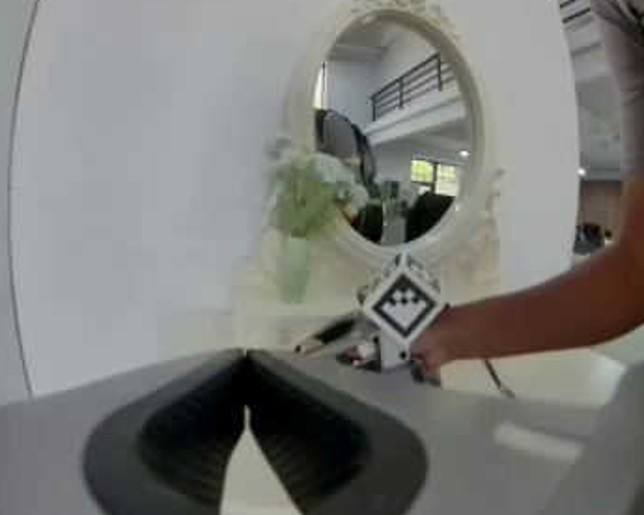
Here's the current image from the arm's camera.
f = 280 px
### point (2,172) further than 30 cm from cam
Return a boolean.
True

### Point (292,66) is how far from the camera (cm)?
Approximately 57.0 cm

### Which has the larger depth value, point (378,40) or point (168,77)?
Point (378,40)

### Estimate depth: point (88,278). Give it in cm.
Approximately 55.5 cm

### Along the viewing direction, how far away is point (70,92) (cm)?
Approximately 42.0 cm

